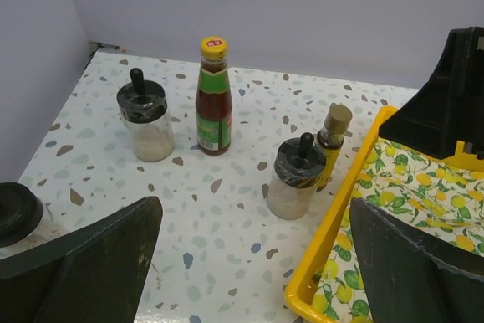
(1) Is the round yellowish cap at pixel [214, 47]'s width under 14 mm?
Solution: no
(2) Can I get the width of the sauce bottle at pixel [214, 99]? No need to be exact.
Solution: 46 mm
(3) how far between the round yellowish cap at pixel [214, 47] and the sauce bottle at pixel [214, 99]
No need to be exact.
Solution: 73 mm
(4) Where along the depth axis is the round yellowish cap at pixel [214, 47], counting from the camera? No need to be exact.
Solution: 385 mm
